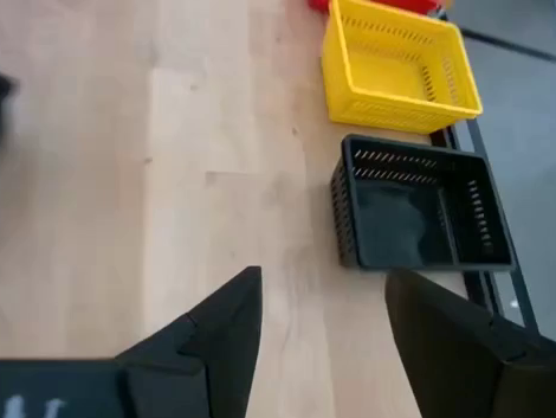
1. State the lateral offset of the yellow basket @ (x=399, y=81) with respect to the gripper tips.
4.5 inches to the right
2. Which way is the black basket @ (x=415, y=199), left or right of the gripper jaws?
right
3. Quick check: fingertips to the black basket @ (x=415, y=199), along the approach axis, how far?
about 10.6 inches
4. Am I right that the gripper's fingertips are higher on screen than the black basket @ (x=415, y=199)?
no
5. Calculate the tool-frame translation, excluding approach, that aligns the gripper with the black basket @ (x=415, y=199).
4.6 inches to the right, 2.5 inches down
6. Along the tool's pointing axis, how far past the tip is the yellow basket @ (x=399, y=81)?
about 14.2 inches
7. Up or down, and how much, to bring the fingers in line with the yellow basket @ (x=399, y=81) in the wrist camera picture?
1.8 inches up
